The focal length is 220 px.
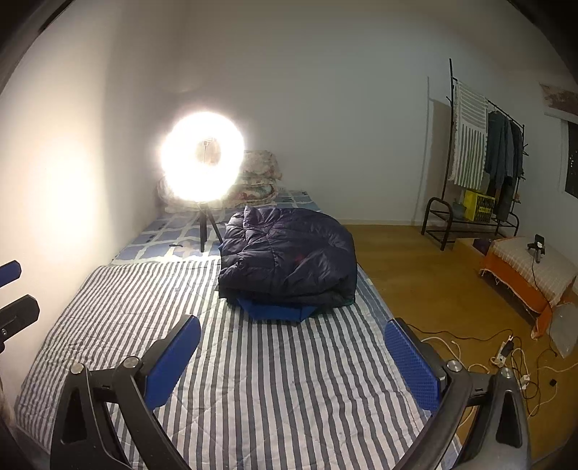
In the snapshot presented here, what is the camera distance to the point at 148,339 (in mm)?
407

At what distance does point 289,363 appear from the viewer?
39.0 cm

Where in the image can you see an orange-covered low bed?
(531, 275)

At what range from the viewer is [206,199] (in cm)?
72.7

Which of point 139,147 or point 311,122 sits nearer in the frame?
point 139,147

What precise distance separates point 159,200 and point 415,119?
227.3cm

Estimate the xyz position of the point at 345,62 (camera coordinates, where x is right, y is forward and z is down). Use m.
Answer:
(0.476, 1.358, -1.601)

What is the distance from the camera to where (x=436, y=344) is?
0.770m

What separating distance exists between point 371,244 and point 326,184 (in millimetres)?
648

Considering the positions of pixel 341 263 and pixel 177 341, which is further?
pixel 341 263

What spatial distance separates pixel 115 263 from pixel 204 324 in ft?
1.816

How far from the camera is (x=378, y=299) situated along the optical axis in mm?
579

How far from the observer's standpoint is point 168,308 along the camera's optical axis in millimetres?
510

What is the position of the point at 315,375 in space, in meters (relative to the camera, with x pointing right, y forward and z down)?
(0.048, 0.365, 0.237)

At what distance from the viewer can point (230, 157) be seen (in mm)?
662

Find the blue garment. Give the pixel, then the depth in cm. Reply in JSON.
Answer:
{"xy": [278, 311], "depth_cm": 45.6}

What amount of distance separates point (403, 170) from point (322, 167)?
83.3 cm

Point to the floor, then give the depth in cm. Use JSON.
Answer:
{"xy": [421, 289], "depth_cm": 113.9}

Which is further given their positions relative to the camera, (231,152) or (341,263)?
(231,152)

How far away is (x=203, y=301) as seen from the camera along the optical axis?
1.784ft
